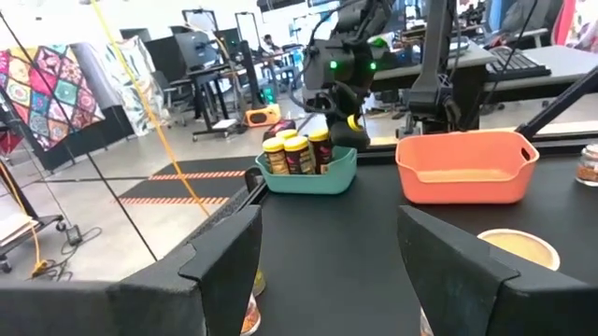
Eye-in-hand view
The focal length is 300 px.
<question>Estimate how far from the lens pixel (x=116, y=255) is. Round it.</question>
<answer>Around 7 feet</answer>
<question>From where this photo was taken, how far away is pixel (x=263, y=120)? Round it.</question>
<answer>Around 14 feet</answer>
<question>What is the true 3D distance from pixel (x=466, y=168) to pixel (x=116, y=255)? Round it.</question>
<answer>Around 8 feet</answer>
<question>Along the viewing direction, how far away is pixel (x=466, y=168)? Round it.</question>
<answer>Around 2 feet</answer>
<question>What's the distance to pixel (x=128, y=262) from the camera position? Round it.</question>
<answer>Around 7 feet</answer>
<question>Is pixel (x=247, y=285) nearer the camera than pixel (x=575, y=185), or is it the reverse?</question>
<answer>Pixel (x=247, y=285)</answer>
<question>Depth estimate for pixel (x=103, y=205), please. Round it.</question>
<answer>Around 10 feet</answer>
<question>Please give distance of pixel (x=103, y=205) from pixel (x=128, y=262). Round it.</question>
<answer>Around 4 feet</answer>
